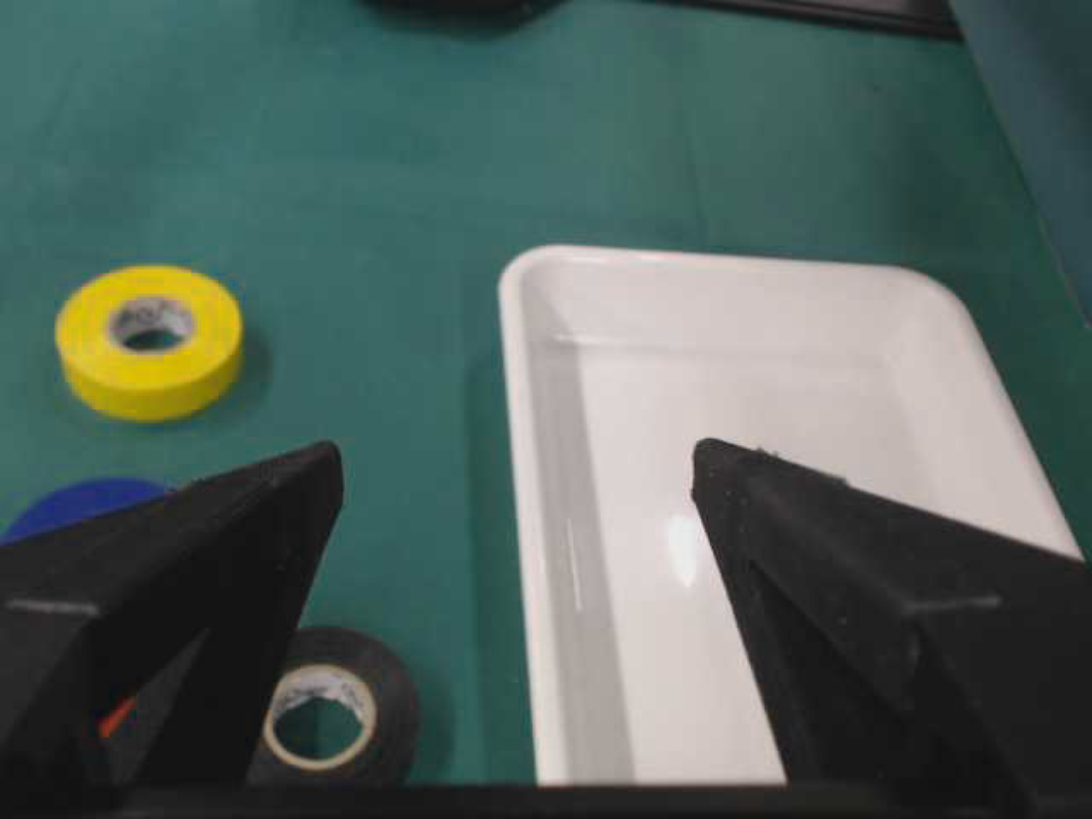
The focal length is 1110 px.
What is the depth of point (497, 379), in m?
0.49
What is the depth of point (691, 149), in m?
0.63
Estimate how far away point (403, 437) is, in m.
0.46
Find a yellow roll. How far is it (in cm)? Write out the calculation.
Position in the image: (127, 383)
Edge pixels: (57, 343), (241, 343)
Apparent span = 241 - 57 = 184 px
Actual span: about 7.1 cm
Distance = focal length * actual span / apparent span = 1110 * 7.1 / 184 = 42.8 cm
